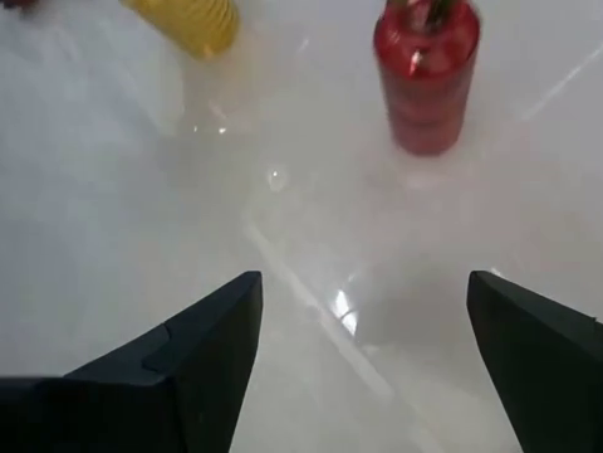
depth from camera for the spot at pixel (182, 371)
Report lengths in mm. 61mm.
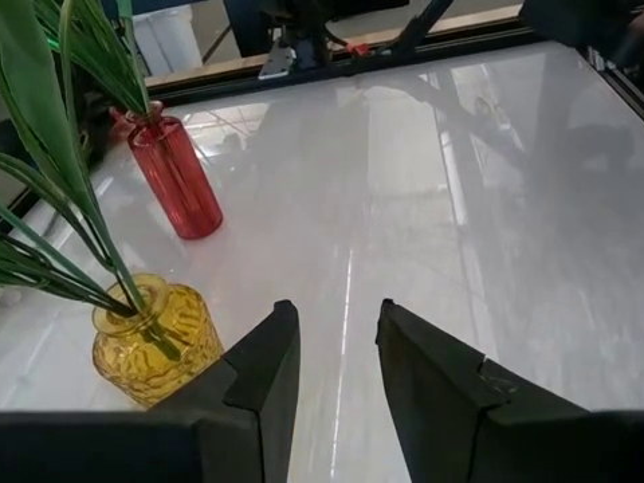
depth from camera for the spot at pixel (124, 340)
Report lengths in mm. 236mm.
